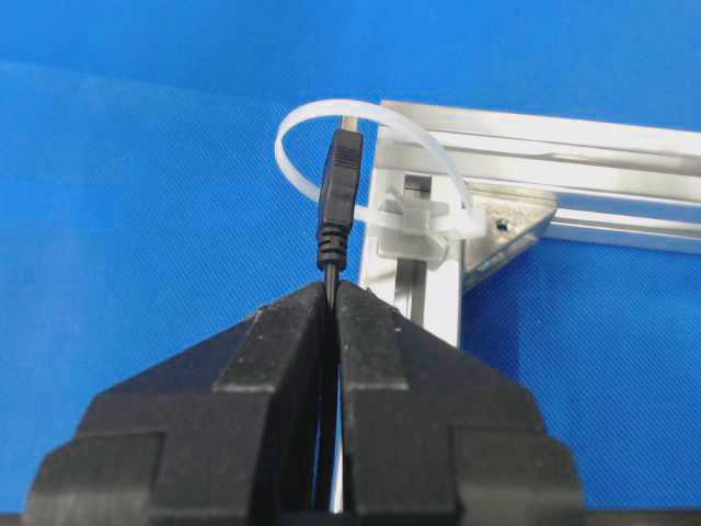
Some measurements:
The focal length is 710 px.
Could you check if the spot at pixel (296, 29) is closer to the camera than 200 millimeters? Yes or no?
No.

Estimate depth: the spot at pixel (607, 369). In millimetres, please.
220

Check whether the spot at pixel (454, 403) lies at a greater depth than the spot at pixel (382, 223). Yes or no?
No.

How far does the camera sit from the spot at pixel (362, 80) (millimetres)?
280

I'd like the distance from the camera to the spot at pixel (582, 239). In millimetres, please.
239

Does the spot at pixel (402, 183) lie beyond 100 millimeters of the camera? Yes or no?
Yes.

